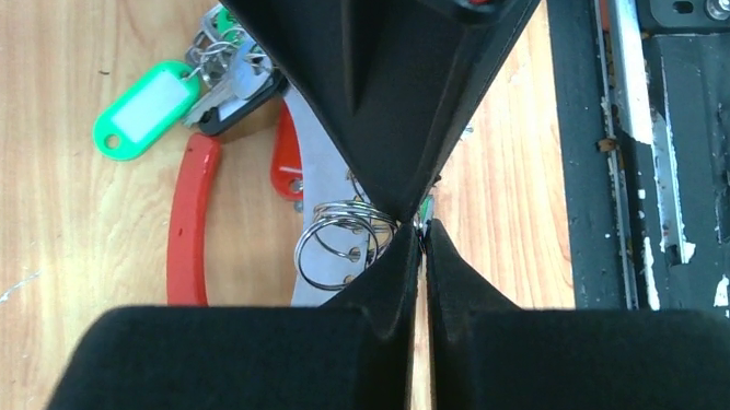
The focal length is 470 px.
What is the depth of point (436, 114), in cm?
8.5
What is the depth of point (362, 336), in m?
0.035
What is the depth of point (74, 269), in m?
0.187
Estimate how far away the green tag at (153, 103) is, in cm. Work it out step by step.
Real size ≈ 4.8 cm
Endpoints: (101, 152), (190, 69)
Size in the image = √((190 − 101)² + (152 − 69)²) = 122 px
Distance from the camera = focal length × real size / size in the image = 470 × 4.8 / 122 = 18.5 cm
